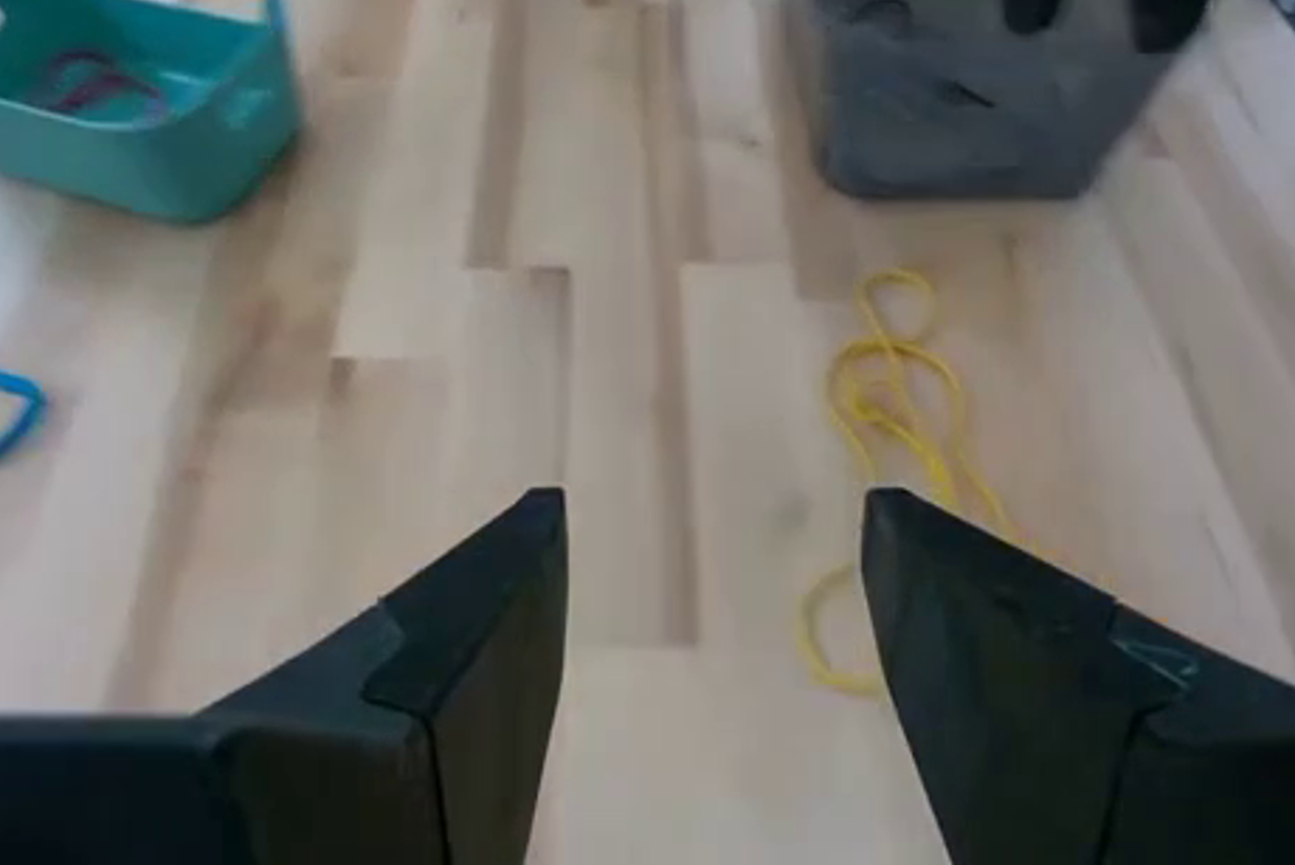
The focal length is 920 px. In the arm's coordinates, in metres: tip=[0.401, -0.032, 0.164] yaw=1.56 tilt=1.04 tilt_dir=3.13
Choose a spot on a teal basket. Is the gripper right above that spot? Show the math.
Teal basket: at (161, 150)
Where the gripper would land: (676, 847)
Offset right in the image ≈ -0.188 m
Offset up in the image ≈ 0.225 m
Image right, in the arm's axes = (cos(yaw), sin(yaw)) = (cos(1.56), sin(1.56)) = (0.011, 1.000)
Image up, in the arm's axes = (-sin(yaw), cos(yaw)) = (-1.000, 0.011)
Move = offset right × image right + offset up × image up = -0.188 × (0.011, 1.000) + 0.225 × (-1.000, 0.011) = (-0.227, -0.186) m
Goal = tip + move = (0.401, -0.032) + (-0.227, -0.186) = (0.174, -0.218) m
Length of the move = √((-0.227)² + (-0.186)²) = 0.293 m
Lined up (within 0.02 m)? 0.293 ≥ 0.02, so no
